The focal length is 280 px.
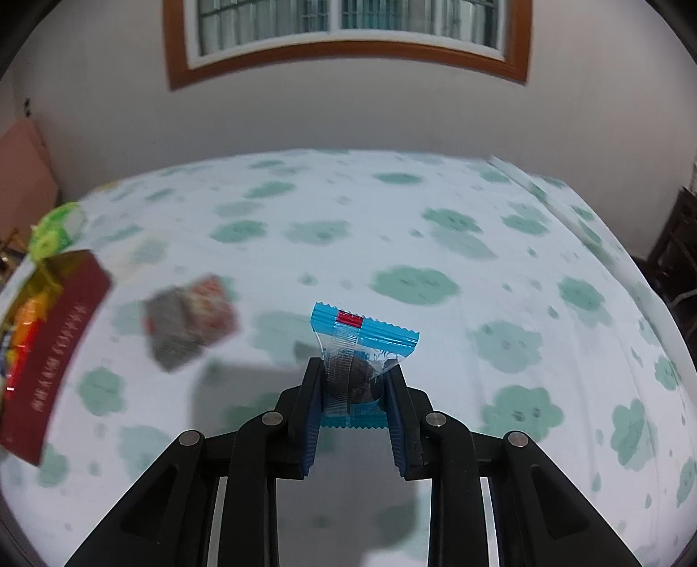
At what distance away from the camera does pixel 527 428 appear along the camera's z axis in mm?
128

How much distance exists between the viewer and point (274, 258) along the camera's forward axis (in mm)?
244

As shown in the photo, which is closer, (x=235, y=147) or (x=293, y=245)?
(x=293, y=245)

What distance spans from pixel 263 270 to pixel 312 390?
0.16 metres

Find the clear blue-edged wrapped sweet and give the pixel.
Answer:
[364,346]

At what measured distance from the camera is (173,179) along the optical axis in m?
0.43

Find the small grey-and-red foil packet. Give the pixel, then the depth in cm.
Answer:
(190, 321), 16.3 cm

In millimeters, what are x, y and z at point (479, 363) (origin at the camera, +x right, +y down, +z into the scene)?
(88, 53, 166)

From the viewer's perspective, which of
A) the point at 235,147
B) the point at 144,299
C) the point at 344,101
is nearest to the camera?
the point at 144,299

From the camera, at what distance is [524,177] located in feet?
1.25

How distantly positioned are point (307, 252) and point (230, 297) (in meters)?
0.08

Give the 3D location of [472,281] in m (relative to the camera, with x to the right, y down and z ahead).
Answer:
(0.106, -0.002, 0.221)

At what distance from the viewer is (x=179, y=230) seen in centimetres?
29.3

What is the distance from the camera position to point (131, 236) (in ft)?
0.96

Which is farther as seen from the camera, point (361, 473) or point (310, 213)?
point (310, 213)

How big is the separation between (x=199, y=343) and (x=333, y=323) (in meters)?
0.11

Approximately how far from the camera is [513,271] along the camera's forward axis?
0.757 ft

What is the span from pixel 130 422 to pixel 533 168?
4.630 ft

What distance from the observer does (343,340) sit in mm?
107
